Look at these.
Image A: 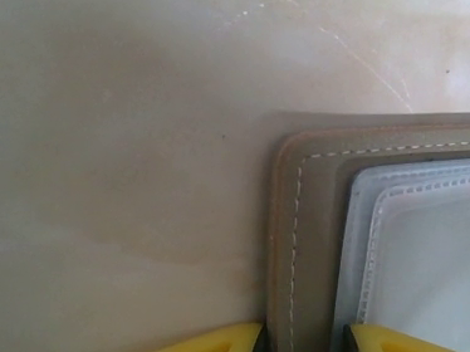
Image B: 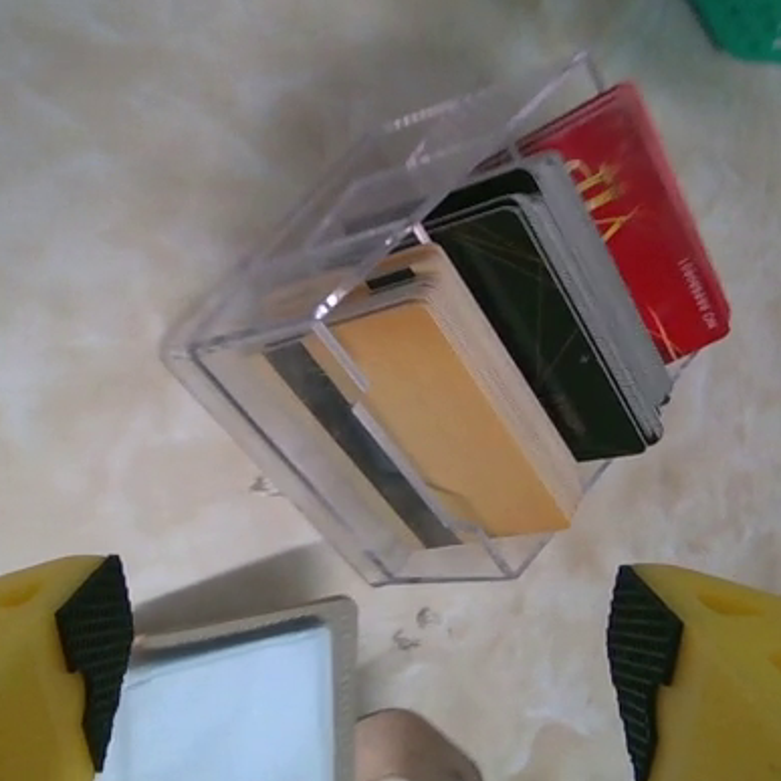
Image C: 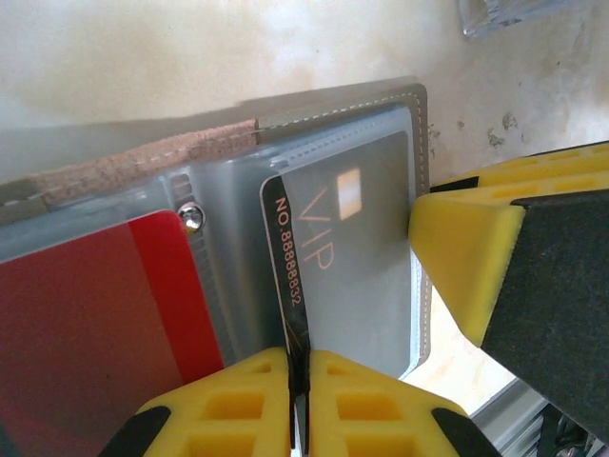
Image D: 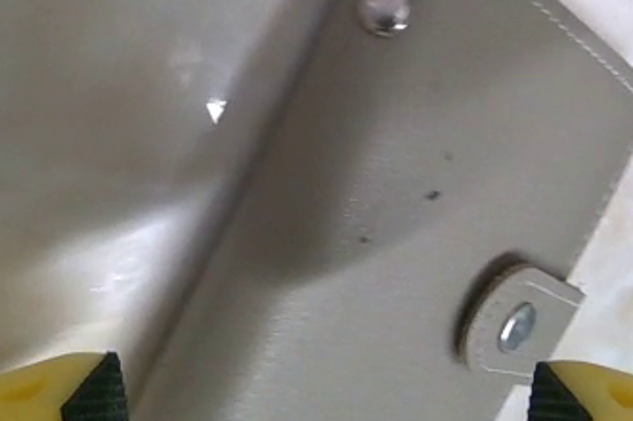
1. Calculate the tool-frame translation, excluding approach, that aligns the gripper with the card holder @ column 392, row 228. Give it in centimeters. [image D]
Right: 1.0 cm; up: 0.6 cm
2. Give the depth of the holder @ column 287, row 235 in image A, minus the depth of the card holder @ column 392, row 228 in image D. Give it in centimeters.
-3.4 cm
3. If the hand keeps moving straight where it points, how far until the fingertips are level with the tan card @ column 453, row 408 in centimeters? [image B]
9.5 cm
